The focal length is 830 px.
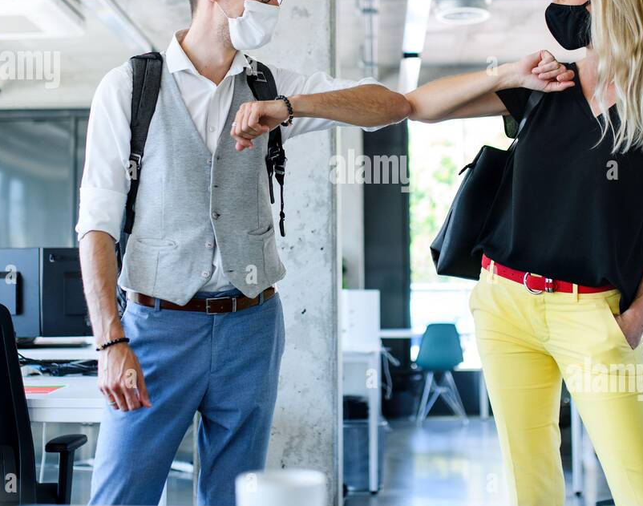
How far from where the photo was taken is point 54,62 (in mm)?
8719

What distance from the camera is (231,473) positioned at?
1.74 meters

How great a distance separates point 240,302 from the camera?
172cm

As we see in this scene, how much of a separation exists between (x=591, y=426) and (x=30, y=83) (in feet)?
28.8

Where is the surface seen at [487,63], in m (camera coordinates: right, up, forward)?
(1.77, 2.01, 8.67)

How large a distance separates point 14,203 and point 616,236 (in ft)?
28.2

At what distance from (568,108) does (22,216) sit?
8.47 m

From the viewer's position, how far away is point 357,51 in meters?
8.24

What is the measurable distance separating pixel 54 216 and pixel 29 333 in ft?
19.8

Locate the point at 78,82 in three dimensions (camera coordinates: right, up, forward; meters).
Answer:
(-2.62, 1.85, 9.12)

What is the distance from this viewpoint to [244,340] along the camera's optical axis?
1.73m

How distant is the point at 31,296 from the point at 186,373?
2018 millimetres

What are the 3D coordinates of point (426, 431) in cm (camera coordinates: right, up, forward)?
(94, -157, 741)

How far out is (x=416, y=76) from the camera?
7752 mm

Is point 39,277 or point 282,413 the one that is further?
point 39,277

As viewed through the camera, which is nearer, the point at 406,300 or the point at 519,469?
the point at 519,469

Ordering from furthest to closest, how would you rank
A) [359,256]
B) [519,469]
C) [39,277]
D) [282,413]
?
[359,256], [39,277], [282,413], [519,469]

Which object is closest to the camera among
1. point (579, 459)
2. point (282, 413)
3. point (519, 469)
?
point (519, 469)

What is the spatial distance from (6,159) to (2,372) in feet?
25.4

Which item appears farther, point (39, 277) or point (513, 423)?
point (39, 277)

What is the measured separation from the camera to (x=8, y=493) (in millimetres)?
2192

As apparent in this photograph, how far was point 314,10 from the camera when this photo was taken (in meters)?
2.71

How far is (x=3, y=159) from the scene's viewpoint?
9.35m
